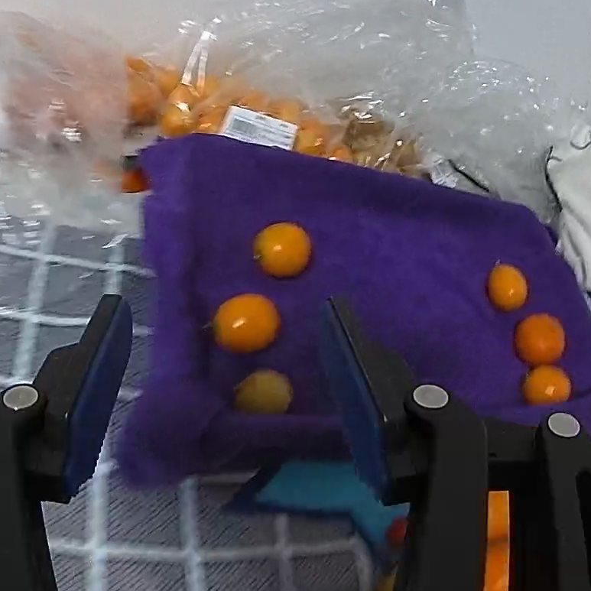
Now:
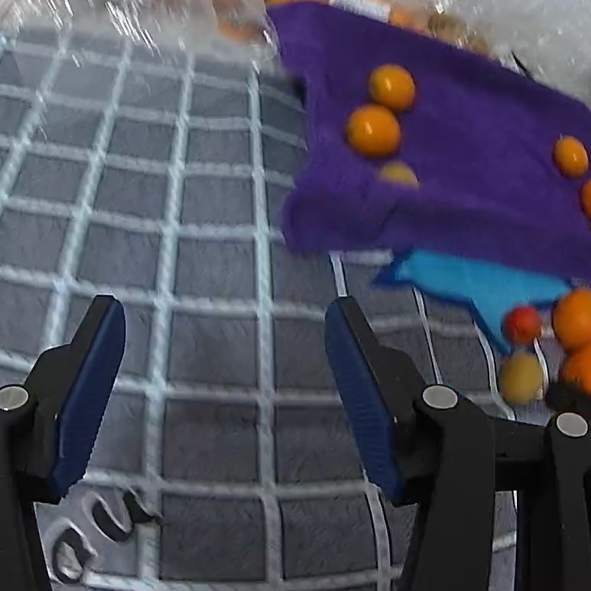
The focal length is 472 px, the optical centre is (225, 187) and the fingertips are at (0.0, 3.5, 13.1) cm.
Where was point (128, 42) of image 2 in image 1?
out of view
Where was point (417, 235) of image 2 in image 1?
[290, 441]
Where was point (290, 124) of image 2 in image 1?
[151, 314]
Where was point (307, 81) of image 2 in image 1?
[170, 266]
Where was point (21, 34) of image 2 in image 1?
out of view
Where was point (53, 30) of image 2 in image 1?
out of view
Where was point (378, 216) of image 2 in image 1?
[233, 446]
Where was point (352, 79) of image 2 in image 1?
[235, 245]
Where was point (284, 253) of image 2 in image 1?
[124, 490]
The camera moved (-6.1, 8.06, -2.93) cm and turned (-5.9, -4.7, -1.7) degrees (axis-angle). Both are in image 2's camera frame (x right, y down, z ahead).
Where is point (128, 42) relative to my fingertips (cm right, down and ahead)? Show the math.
Same point in image 1: out of view, so can't triangulate
Depth by eye ≈ 29.9 cm
Right of the camera ≈ -6.5 cm
Down from the camera ≈ -9.7 cm
Offset = (right, down, depth) - fingertips = (-6.5, -9.7, 29.9) - (0.0, 3.5, 13.1) = (-6.5, -13.2, 16.8) cm
Between the fingers? no
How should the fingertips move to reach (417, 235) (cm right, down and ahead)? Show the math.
Same point in image 1: (290, 441)
Lens distortion: too large to triangulate
Depth by eye ≈ 23.2 cm
Right of the camera ≈ 10.1 cm
Down from the camera ≈ 2.5 cm
Offset = (right, down, depth) - fingertips = (10.1, 2.5, 23.2) - (0.0, 3.5, 13.1) = (10.1, -1.0, 10.1) cm
Between the fingers? no
